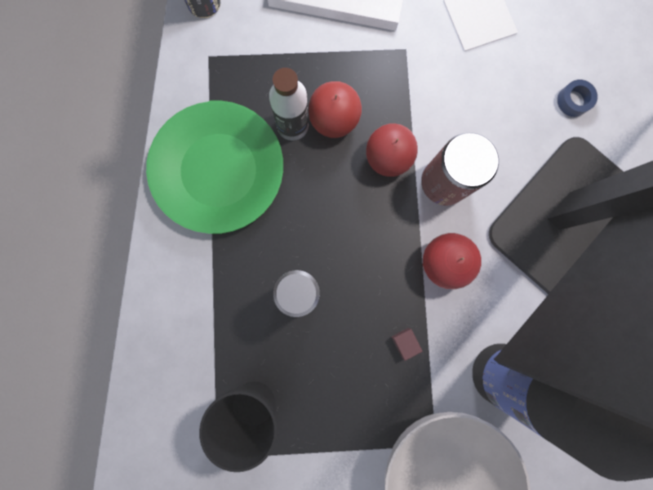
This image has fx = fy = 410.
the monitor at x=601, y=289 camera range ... 404 mm
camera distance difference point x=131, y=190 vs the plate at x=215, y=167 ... 683 mm
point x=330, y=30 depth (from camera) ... 643 mm
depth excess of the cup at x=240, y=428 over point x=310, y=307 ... 93 mm
